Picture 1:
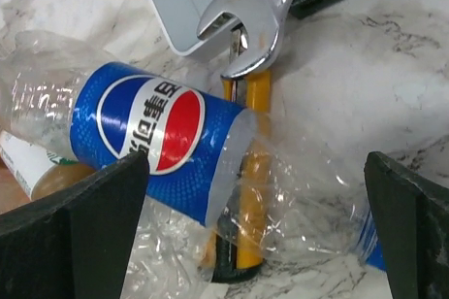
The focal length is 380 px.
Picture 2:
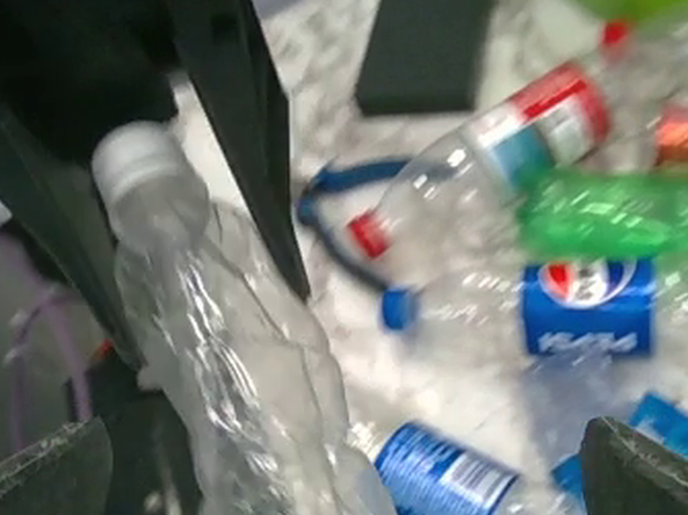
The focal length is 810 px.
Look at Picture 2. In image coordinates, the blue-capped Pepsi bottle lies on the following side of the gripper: right.
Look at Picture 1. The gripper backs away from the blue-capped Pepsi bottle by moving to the right.
